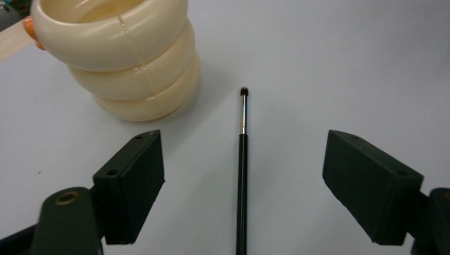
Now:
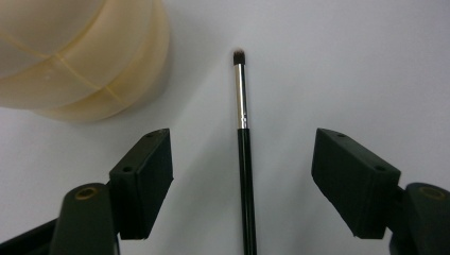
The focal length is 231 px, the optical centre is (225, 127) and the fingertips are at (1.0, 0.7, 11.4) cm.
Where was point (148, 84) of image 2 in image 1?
[181, 101]
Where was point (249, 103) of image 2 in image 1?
[249, 120]
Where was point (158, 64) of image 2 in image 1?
[191, 89]
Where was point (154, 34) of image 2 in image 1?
[191, 69]
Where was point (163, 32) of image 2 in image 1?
[196, 72]
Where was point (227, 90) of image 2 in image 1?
[234, 111]
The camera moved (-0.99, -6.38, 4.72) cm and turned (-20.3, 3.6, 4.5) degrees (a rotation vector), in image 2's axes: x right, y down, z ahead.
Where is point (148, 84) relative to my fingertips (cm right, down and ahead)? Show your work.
In image 1: (181, 101)
Lens distortion: small
With the camera's turn undone = (181, 101) rotated by (20.3, -3.6, -4.5) degrees = (154, 14)
Shift in y = 14 - 84 = -70 px
Pixels from centre = 14 - 127 = -113 px
Depth = (focal length * move down - pixels from centre * move ahead) / shift = (231 * (-6.38) - (-113) * 4.72) / (-70) = (-1473.78 - (-533.36)) / (-70) = -940.42 / (-70) = 13.4 cm
Right of the camera = (x - centre x) * depth / focal length = (148 - 225) * 13.4 / 231 = -4.5 cm
Down from the camera = (y - centre y) * depth / focal length = (84 - 127) * 13.4 / 231 = -2.5 cm
Offset = (right, down, depth) - fingertips = (-4.5, -2.5, 13.4) - (1.0, 0.7, 11.4) = (-5.5, -3.2, 2.0) cm
Is that point where the fingertips would close? no
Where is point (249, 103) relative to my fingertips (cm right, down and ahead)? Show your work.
In image 1: (249, 120)
Lens distortion: small
With the camera's turn undone = (249, 120) rotated by (20.3, -3.6, -4.5) degrees = (232, 32)
Shift in y = 32 - 103 = -71 px
Pixels from centre = 32 - 127 = -95 px
Depth = (focal length * move down - pixels from centre * move ahead) / shift = (231 * (-6.38) - (-95) * 4.72) / (-71) = (-1473.78 - (-448.4)) / (-71) = -1025.38 / (-71) = 14.4 cm
Right of the camera = (x - centre x) * depth / focal length = (249 - 225) * 14.4 / 231 = 1.5 cm
Down from the camera = (y - centre y) * depth / focal length = (103 - 127) * 14.4 / 231 = -1.5 cm
Offset = (right, down, depth) - fingertips = (1.5, -1.5, 14.4) - (1.0, 0.7, 11.4) = (0.5, -2.2, 3.0) cm
Is that point where the fingertips would close? no
